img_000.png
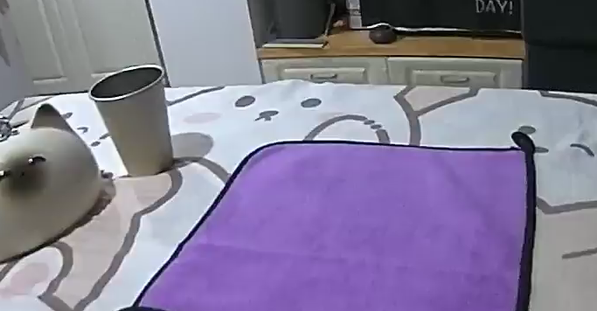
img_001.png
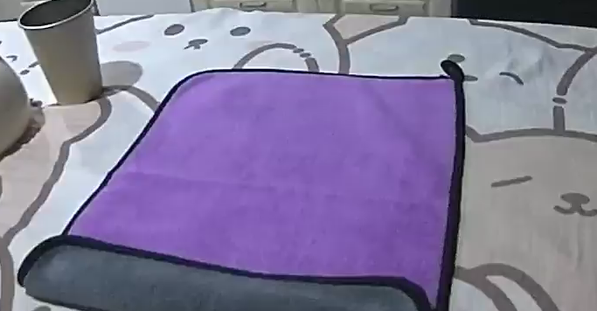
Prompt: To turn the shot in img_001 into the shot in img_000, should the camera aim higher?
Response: Yes

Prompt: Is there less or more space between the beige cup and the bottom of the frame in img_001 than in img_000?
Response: More

